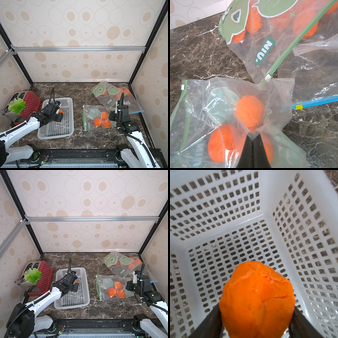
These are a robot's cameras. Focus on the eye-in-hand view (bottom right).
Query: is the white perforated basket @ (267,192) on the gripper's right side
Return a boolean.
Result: True
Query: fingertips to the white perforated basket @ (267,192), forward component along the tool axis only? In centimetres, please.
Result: Roughly 11.1 centimetres ahead of the tips.
